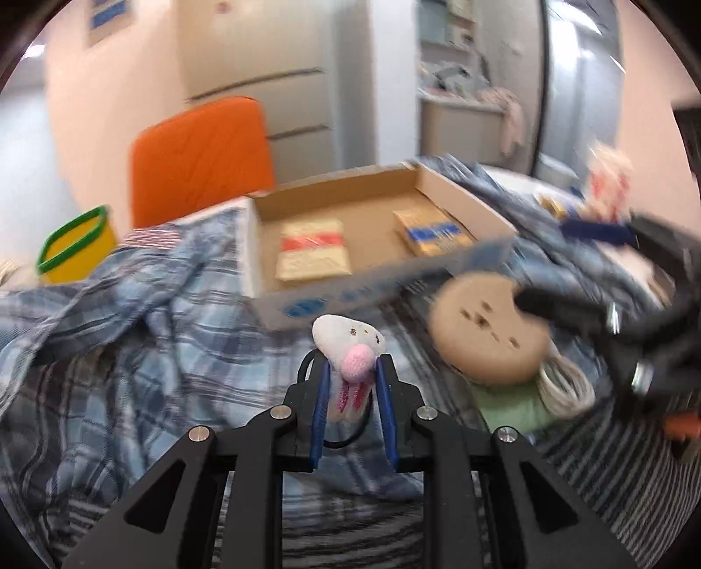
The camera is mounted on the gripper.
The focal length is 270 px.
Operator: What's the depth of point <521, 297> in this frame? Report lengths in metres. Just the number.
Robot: 0.101
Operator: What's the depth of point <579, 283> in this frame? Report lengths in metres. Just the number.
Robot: 0.202
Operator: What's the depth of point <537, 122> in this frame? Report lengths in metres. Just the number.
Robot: 1.235
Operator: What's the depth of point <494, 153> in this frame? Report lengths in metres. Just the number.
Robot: 1.431
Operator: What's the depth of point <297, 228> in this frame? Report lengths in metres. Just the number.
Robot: 0.260
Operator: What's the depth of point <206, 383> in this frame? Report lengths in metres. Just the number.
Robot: 0.151
